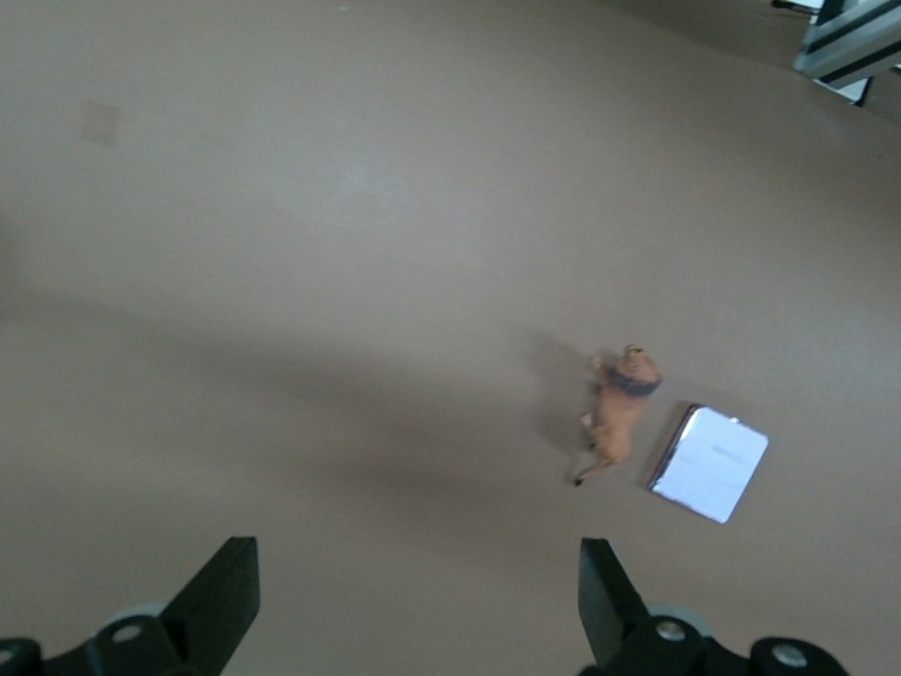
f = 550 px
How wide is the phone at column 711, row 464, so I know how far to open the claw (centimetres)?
That'd be about 7.8 centimetres.
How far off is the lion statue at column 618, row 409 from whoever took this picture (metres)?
0.416 metres, roughly.
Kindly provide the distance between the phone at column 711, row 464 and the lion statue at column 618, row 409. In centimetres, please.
Around 12.2 centimetres, point to point.
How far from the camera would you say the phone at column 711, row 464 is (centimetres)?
Somewhere near 46.7 centimetres.
